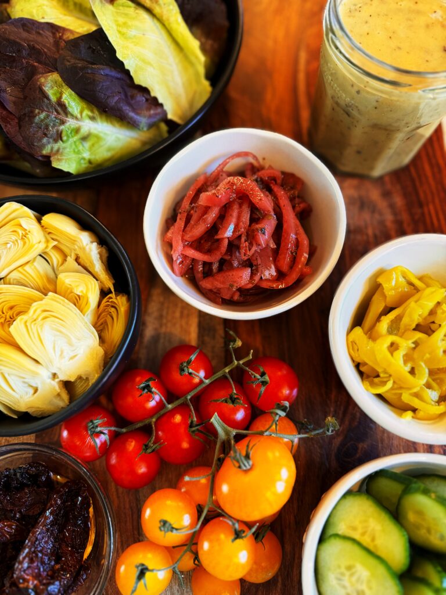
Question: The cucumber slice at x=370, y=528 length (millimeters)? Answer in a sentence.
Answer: The estimated length of the cucumber slice at x=370, y=528 is 46 mm.

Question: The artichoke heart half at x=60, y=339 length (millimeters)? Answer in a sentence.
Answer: The estimated length of the artichoke heart half at x=60, y=339 is 51 mm.

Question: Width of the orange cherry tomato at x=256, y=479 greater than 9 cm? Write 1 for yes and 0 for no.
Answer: 0

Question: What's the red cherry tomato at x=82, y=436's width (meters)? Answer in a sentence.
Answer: To fit around the red cherry tomato at x=82, y=436, the fingers should spread 0.033 m.

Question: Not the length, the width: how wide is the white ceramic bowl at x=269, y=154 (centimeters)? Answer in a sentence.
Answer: To grasp the white ceramic bowl at x=269, y=154, the gripper must open about 11.5 cm.

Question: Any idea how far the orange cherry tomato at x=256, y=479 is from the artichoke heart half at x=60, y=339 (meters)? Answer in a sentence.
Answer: Measured in 3D, the distance from the orange cherry tomato at x=256, y=479 to the artichoke heart half at x=60, y=339 is 0.128 m.

